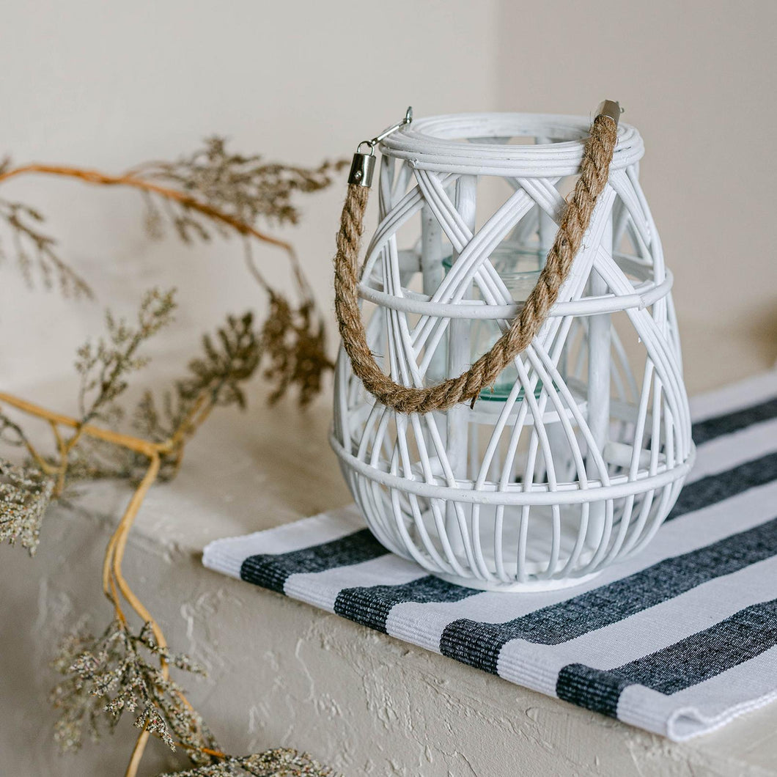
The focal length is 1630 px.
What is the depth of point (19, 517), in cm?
92.0
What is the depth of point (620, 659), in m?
0.85
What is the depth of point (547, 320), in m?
0.83
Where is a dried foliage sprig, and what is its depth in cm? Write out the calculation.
Location: (124, 689)
Edges: (54, 664), (215, 740)
Span in the image = √((215 − 54)² + (740 − 664)²) = 178 px
Real span ≈ 10.1 cm
Depth = focal length × real span ÷ span in the image = 1630 × 10.1 ÷ 178 = 92.5 cm
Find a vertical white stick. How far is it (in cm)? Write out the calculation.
Location: (461, 362)
Edges: (454, 548), (467, 176)
Span in the image = √((467 − 454)² + (548 − 176)²) = 372 px
Real span ≈ 20.1 cm
Depth = focal length × real span ÷ span in the image = 1630 × 20.1 ÷ 372 = 88.1 cm
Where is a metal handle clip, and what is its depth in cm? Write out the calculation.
Location: (369, 158)
Edges: (350, 182), (409, 106)
Span in the image = √((409 − 350)² + (182 − 106)²) = 96 px
Real span ≈ 5.2 cm
Depth = focal length × real span ÷ span in the image = 1630 × 5.2 ÷ 96 = 88.3 cm
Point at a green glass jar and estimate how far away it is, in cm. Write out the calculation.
Location: (520, 288)
Edges: (490, 400), (514, 245)
Span in the image = √((514 − 490)² + (400 − 245)²) = 157 px
Real span ≈ 9.1 cm
Depth = focal length × real span ÷ span in the image = 1630 × 9.1 ÷ 157 = 94.5 cm
